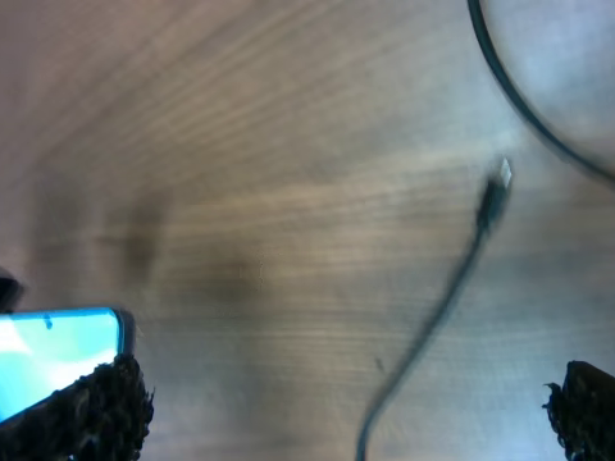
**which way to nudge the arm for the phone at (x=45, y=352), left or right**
left

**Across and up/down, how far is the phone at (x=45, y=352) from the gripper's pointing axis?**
12.9 centimetres to the left and 4.4 centimetres down

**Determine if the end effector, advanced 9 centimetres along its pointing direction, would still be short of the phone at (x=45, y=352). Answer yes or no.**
no

